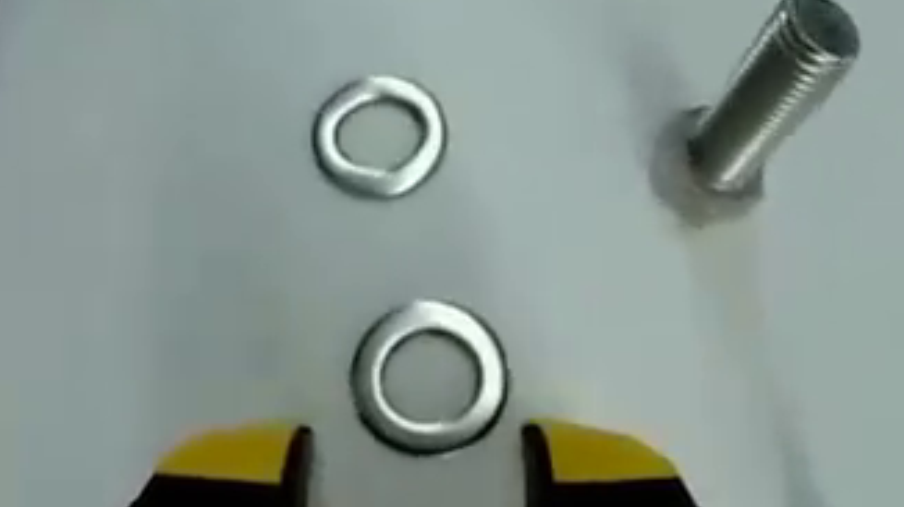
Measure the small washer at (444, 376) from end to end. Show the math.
Actual size ≈ 3.5 cm
Edge pixels: (353, 376), (506, 376)
Size in pixels = 506 - 353 = 153 px
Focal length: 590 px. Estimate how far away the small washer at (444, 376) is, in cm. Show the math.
Depth = focal length * actual size / size in pixels = 590 * 3.5 / 153 = 13.5 cm
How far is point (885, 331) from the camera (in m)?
0.121
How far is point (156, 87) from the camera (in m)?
0.171
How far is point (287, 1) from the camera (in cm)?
18.2
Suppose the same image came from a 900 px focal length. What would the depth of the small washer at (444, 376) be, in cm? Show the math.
Depth = focal length * actual size / size in pixels = 900 * 3.5 / 153 = 20.6 cm
